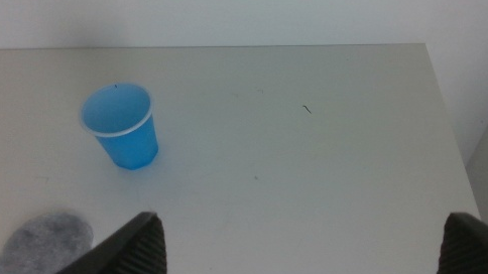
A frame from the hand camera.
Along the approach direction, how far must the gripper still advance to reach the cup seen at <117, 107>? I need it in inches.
14.4

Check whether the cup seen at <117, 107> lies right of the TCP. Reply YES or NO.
NO

